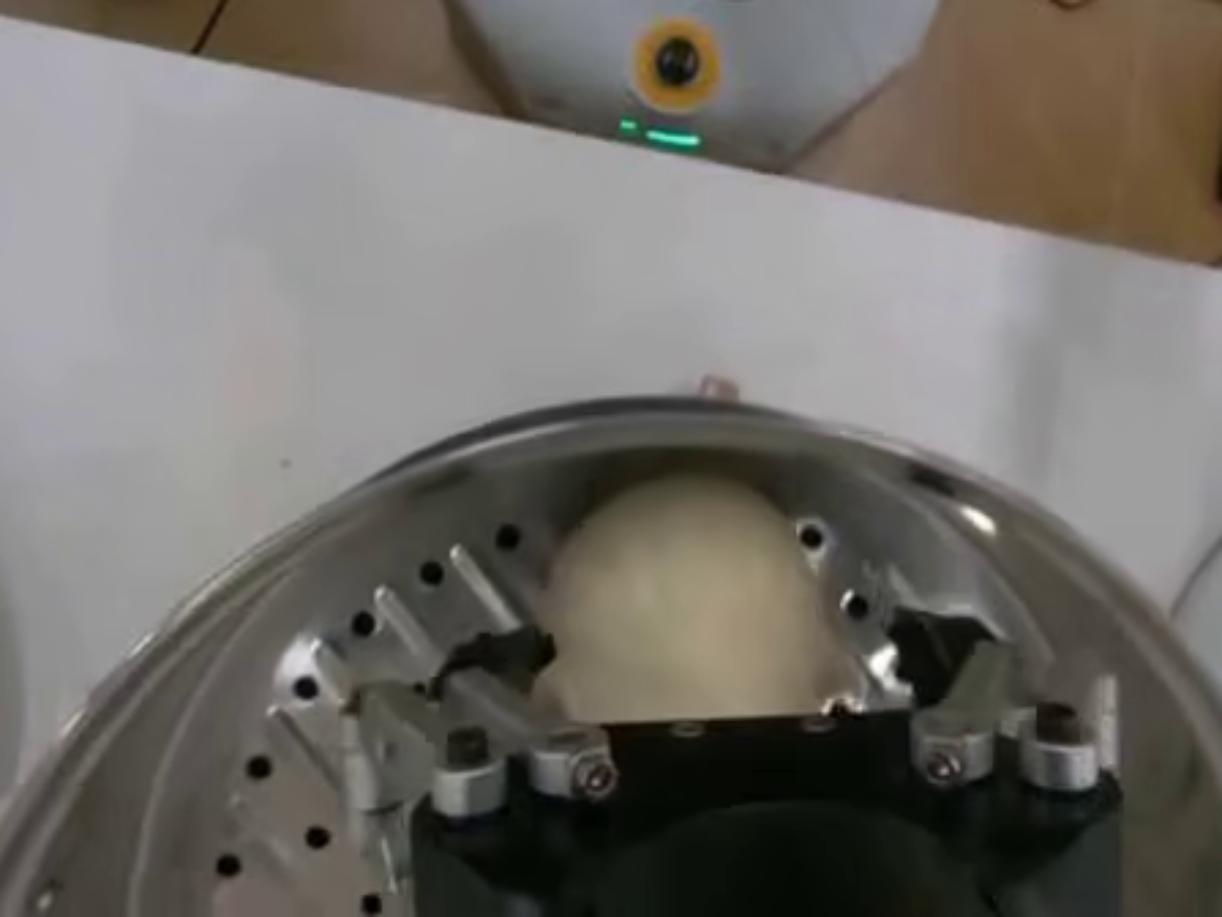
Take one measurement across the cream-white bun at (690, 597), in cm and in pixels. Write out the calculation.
Actual size ~ 7.7 cm
Edges: (540, 603), (821, 592)
Size in pixels = sqrt((821 - 540)**2 + (603 - 592)**2) = 281 px
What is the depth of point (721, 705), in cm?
20.4
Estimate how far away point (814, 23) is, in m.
0.907
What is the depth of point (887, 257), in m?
0.408
